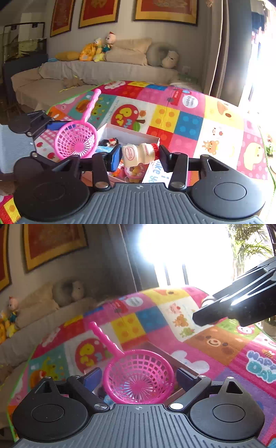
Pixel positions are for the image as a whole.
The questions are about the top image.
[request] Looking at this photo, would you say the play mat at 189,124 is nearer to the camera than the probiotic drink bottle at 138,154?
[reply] Nope.
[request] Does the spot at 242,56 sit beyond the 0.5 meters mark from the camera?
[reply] Yep.
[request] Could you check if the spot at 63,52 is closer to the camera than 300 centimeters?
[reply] Yep.
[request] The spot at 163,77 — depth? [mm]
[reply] Around 1097 millimeters.
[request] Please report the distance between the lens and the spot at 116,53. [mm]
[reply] Around 1202 millimeters.
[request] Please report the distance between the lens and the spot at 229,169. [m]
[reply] Around 0.062 meters.
